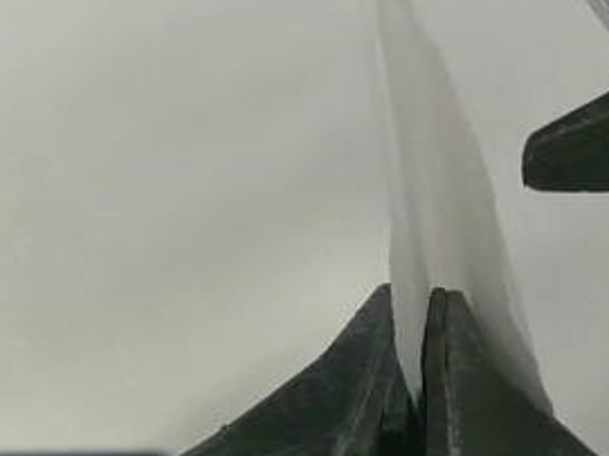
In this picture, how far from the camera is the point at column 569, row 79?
approximately 64.4 cm
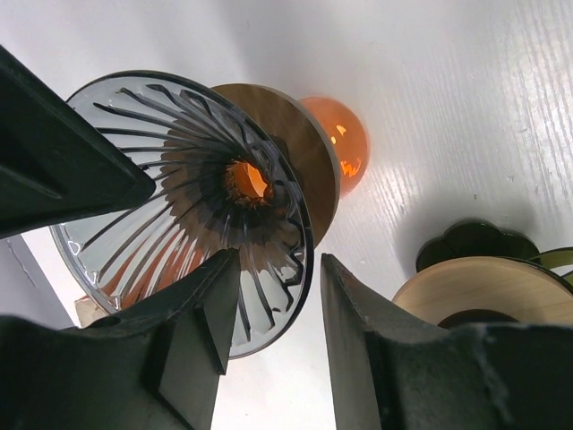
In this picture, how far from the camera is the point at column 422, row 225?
approximately 29.8 cm
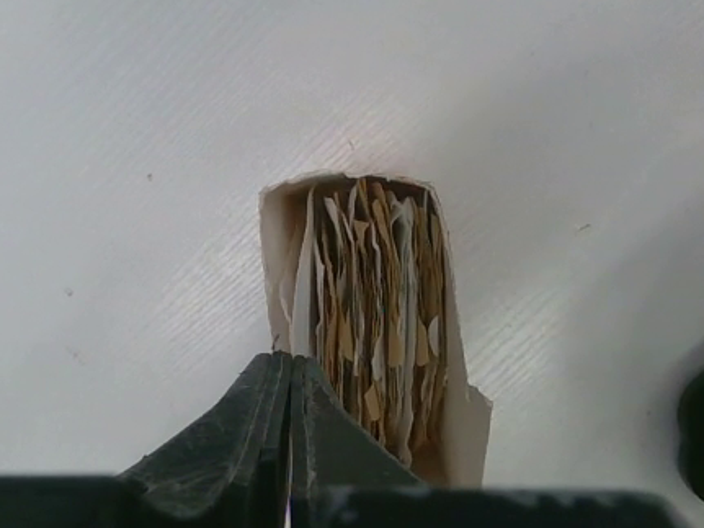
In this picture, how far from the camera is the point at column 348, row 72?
approximately 31.9 cm
